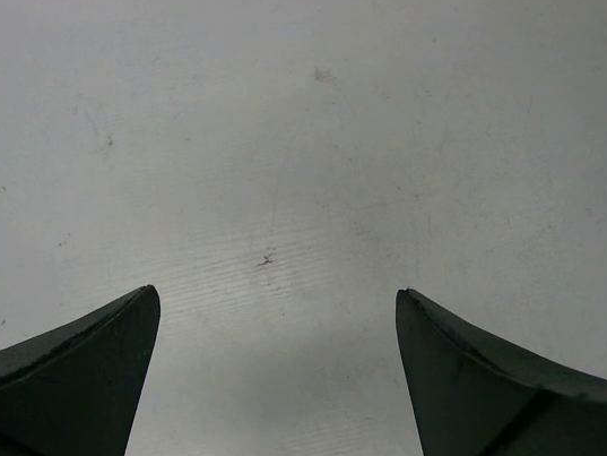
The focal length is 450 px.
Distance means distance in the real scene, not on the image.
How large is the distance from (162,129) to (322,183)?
146 millimetres

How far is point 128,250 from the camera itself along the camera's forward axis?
0.361 m

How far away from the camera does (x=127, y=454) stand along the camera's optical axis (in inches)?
13.03

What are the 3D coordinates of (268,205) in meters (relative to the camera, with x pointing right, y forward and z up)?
(-0.029, 0.373, 0.019)

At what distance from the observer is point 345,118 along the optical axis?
39.0cm

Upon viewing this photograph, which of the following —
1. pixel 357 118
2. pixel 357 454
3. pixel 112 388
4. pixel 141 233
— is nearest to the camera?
pixel 112 388

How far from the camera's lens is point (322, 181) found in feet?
1.241

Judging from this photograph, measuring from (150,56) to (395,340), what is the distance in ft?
1.058

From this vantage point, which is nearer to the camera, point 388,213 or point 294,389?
point 294,389

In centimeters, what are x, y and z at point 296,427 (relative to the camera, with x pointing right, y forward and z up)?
(-0.5, 34.0, -15.5)

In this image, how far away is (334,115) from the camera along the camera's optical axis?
1.280 feet

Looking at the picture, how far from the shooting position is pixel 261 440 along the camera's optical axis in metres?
0.337

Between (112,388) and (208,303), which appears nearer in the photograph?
(112,388)

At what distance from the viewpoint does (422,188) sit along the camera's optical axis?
381 mm

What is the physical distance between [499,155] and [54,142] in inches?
15.06

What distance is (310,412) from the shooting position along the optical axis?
0.342 meters

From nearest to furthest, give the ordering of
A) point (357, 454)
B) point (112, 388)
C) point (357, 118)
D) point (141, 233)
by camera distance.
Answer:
point (112, 388), point (357, 454), point (141, 233), point (357, 118)

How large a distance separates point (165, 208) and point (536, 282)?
0.314 meters

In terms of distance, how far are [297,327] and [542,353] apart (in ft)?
0.654

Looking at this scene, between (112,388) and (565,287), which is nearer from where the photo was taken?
(112,388)

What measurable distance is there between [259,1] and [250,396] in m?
0.344

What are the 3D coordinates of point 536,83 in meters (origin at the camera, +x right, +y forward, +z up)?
(0.208, 0.404, 0.129)

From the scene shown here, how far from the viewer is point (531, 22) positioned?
16.36 inches
